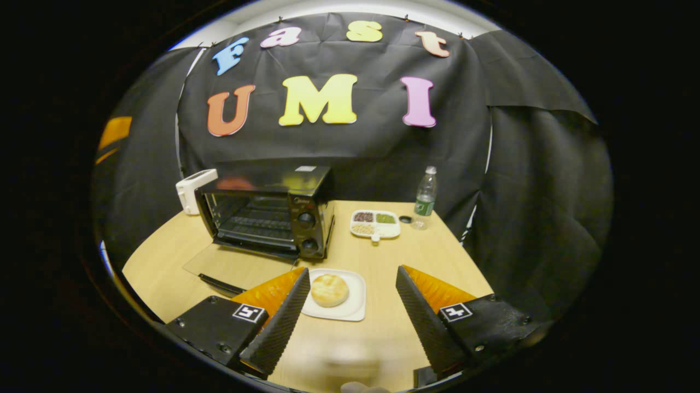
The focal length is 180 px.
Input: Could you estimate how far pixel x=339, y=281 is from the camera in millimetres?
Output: 303 millimeters
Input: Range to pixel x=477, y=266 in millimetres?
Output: 748 millimeters
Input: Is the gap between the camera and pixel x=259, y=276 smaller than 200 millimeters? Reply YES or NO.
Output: NO
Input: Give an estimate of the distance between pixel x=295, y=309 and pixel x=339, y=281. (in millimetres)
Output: 227 millimeters
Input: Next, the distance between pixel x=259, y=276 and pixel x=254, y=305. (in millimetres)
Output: 337 millimeters
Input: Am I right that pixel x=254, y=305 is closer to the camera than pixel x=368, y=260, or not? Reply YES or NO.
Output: YES
